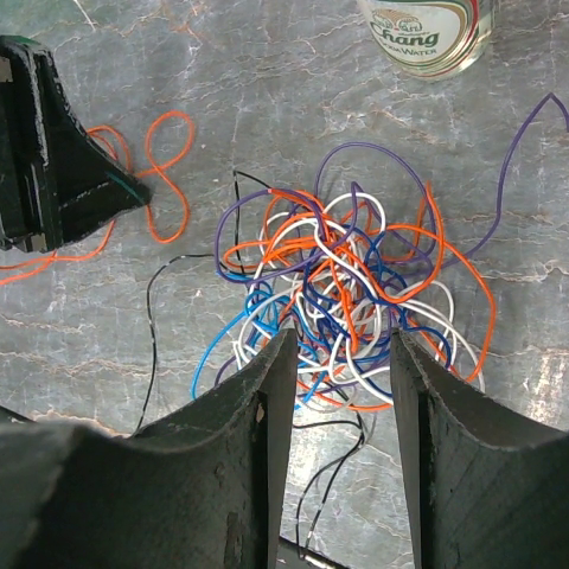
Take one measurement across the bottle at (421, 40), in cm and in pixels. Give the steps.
Real size: about 5.5 cm
Endpoints: (376, 40), (487, 40)
Size in pixels = 487 - 376 = 111 px
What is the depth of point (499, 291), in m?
0.240
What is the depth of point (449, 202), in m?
0.250
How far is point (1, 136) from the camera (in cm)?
20.0
